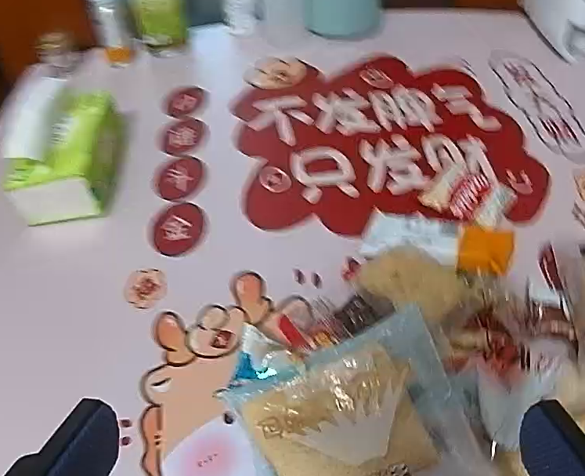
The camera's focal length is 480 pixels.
Need depth of pixel <576, 99> from the camera. (Unit: inches) Leave out the unit. Answer: 21.6
What depth does the camera see pixel <578, 259> at, in inches? Leave out the unit. Answer: 13.4
How far is pixel <516, 165> from me, looking through this camera, in inches? Leave out the unit. Answer: 18.6
